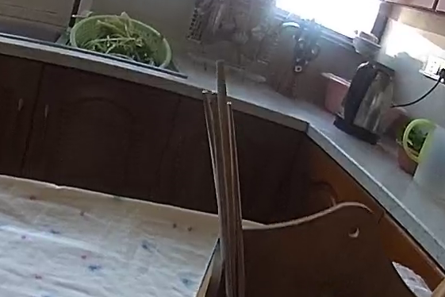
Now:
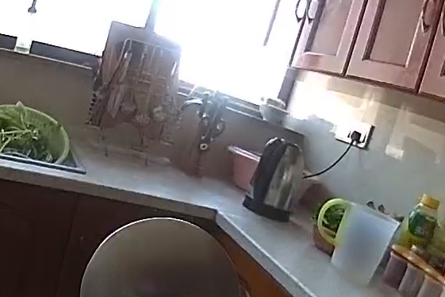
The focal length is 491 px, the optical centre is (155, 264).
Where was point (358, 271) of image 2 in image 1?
[438, 190]
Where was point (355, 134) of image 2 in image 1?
[443, 72]
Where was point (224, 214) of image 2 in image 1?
[315, 127]
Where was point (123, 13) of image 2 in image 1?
out of view
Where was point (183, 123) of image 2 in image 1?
[280, 44]
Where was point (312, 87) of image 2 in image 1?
[404, 25]
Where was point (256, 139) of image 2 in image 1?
[348, 67]
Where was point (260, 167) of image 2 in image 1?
[351, 89]
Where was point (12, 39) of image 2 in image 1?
out of view
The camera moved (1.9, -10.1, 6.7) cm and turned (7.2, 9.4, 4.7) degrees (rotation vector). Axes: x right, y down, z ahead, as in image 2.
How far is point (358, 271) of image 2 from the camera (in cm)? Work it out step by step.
In image 1: (438, 190)
Lens distortion: too large to triangulate
Depth ≈ 104.0 cm
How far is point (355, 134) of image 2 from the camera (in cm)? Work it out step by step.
In image 1: (443, 72)
Lens distortion: too large to triangulate
Depth ≈ 156.1 cm
